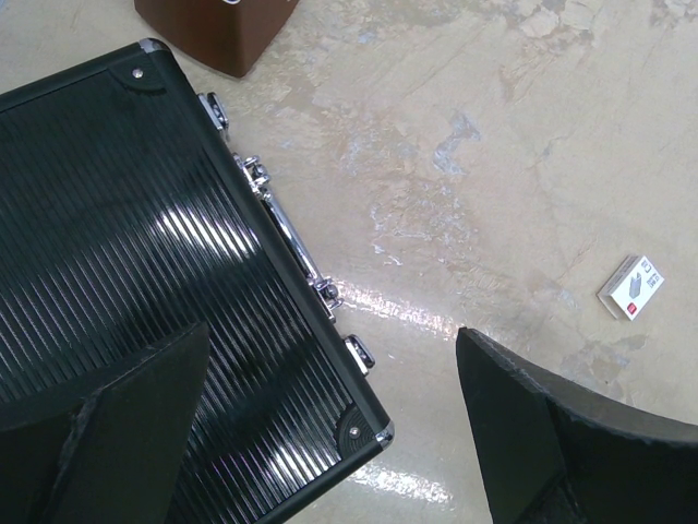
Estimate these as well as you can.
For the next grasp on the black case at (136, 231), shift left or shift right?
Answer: My answer: left.
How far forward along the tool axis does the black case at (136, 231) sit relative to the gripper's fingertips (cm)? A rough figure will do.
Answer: The black case at (136, 231) is 10 cm ahead.
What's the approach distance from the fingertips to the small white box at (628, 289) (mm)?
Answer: About 145 mm.
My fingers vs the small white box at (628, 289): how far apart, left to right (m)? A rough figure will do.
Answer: Maybe 0.25 m to the right.
